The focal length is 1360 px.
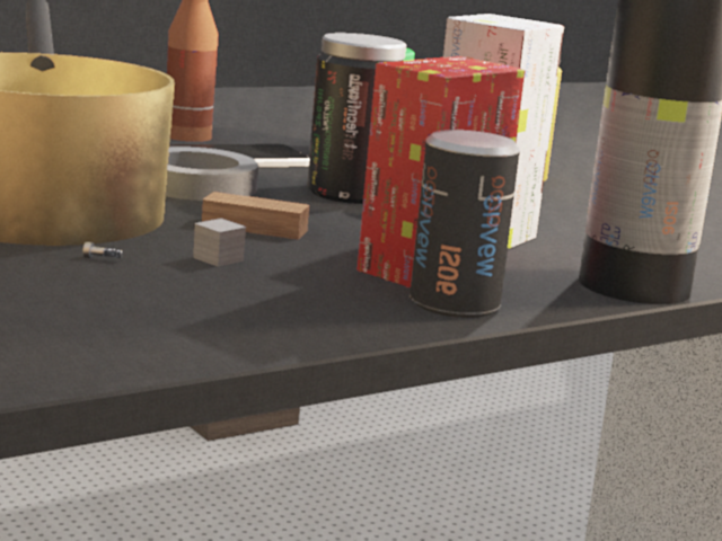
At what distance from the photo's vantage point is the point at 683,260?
1021 mm

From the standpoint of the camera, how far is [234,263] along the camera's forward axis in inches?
40.42

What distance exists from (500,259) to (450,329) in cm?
6.5

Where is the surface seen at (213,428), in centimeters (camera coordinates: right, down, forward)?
(-31.1, 33.5, 287.2)

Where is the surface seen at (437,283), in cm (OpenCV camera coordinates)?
(5.3, 0.9, 94.3)

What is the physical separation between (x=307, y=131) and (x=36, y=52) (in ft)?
1.434

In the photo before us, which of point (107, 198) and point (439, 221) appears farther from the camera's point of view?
point (107, 198)

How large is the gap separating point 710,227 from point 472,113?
392 millimetres

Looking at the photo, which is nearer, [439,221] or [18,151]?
[439,221]

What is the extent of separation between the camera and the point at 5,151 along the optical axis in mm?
1001

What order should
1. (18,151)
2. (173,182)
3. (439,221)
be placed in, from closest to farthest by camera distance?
(439,221)
(18,151)
(173,182)

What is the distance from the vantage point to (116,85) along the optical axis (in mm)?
1174

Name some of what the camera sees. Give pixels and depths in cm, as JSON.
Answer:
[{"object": "block", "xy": [257, 214], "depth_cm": 110.9}, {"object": "jar", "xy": [345, 113], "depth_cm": 121.4}, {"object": "pot", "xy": [42, 143], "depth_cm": 100.1}, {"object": "can", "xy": [464, 222], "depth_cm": 92.6}]

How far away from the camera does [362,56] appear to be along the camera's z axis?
1202mm

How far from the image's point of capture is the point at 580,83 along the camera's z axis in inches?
84.63

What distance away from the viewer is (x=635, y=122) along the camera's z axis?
0.991 meters

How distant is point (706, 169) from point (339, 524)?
1.682 m

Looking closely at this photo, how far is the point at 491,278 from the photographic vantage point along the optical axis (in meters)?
0.945
